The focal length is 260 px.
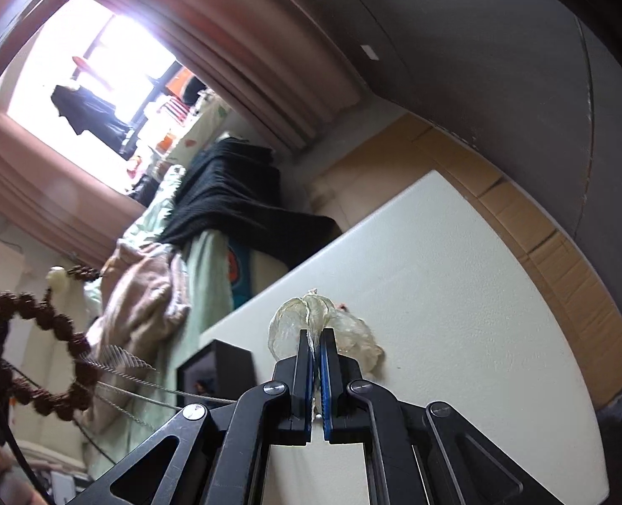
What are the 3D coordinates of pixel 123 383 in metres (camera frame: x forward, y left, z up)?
(0.481, 0.502, -0.335)

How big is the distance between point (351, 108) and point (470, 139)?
0.948 metres

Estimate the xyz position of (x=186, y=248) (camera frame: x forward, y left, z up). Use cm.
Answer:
(65.9, 34.4, 1.7)

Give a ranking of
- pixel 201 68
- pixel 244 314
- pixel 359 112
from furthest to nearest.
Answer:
pixel 359 112
pixel 201 68
pixel 244 314

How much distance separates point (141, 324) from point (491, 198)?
986mm

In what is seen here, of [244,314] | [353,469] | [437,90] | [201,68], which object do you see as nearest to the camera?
[353,469]

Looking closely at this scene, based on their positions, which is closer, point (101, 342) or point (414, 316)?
point (414, 316)

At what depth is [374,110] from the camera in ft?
4.186

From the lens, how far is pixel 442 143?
2.767 ft

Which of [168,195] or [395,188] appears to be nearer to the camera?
[395,188]

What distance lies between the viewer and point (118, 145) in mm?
1509

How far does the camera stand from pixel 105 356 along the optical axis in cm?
52.9

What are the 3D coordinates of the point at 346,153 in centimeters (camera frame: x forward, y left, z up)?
(121.7, -17.5, 49.6)

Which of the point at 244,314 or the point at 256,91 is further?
the point at 256,91

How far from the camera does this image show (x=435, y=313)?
0.185 metres

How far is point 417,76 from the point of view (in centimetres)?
71.6

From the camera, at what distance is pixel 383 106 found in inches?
48.88

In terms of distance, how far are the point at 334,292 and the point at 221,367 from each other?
146 millimetres

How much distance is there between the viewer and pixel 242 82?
112.3 centimetres

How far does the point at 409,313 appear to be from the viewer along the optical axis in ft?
0.657

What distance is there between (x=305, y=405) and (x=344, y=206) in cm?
99.3

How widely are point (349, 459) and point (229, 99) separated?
1.501 meters

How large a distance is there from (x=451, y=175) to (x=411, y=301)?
0.740 meters
